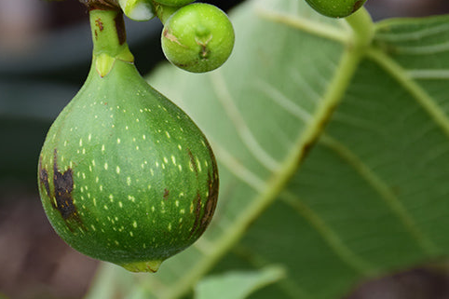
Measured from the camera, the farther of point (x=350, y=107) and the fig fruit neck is point (x=350, y=107).
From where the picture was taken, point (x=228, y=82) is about 0.462 m away.
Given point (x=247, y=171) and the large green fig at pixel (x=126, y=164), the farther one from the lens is point (x=247, y=171).
